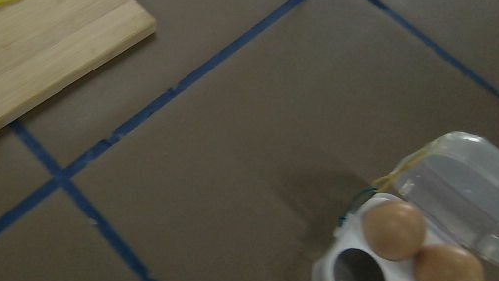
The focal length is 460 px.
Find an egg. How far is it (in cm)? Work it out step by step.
Location: (394, 224)
Edges: (368, 243), (422, 216)
Apparent size = √((422 - 368)² + (243 - 216)²) = 60 px
Physical size ≈ 4.7 cm
Distance from the camera = focal length × physical size / apparent size = 460 × 4.7 / 60 = 36.0 cm
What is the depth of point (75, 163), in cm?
41.1
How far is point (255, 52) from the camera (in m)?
0.475
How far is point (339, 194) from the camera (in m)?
0.427
